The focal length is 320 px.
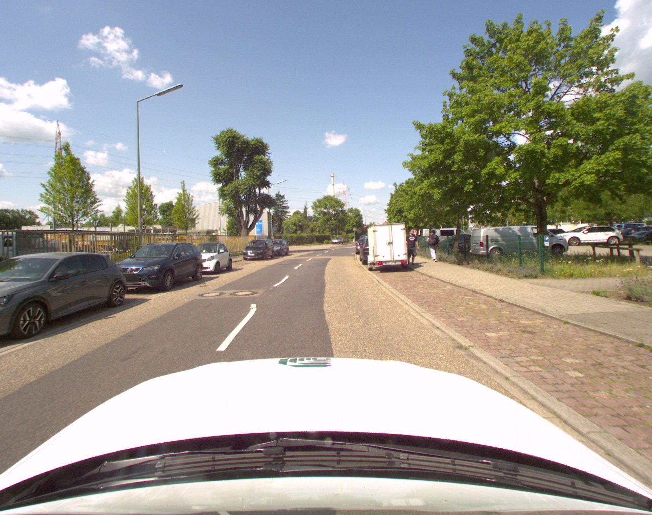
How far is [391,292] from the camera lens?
9372 mm

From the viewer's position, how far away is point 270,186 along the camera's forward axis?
4059cm

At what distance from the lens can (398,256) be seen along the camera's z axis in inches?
554

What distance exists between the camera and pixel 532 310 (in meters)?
6.48

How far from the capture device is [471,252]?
53.7ft

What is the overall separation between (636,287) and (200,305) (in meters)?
9.21

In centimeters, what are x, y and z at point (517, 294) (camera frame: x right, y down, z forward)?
(438, 82, 790)

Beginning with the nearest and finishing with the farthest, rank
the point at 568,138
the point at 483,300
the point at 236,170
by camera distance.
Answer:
the point at 483,300 → the point at 568,138 → the point at 236,170

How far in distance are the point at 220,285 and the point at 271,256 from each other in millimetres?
16880

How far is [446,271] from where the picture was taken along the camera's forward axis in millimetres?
13023

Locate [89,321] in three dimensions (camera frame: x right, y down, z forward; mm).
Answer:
(-4993, 1323, 6472)

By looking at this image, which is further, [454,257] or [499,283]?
[454,257]

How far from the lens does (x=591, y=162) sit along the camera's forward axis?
1038 centimetres

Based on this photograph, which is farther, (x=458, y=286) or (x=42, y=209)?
(x=42, y=209)

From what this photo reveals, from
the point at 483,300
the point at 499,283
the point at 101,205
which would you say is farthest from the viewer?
the point at 101,205

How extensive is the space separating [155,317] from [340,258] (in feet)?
63.5

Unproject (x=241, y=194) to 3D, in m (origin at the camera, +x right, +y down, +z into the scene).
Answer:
(-9.35, -6.74, 34.08)

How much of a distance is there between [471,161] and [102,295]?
1371cm

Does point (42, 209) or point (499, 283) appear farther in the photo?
point (42, 209)

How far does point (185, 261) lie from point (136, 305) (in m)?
4.02

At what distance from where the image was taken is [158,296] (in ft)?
30.7

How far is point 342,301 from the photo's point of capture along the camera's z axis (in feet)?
26.0

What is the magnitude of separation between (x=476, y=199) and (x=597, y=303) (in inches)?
387
